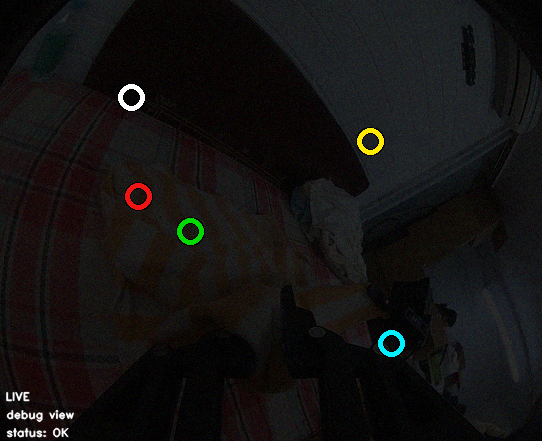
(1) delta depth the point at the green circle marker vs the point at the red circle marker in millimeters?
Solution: 62
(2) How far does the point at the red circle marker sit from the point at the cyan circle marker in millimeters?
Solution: 408
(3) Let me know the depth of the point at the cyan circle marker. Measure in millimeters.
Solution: 266
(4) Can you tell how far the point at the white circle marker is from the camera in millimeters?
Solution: 244
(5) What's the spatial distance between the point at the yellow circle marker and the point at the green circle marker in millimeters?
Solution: 565
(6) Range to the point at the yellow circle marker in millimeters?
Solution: 532
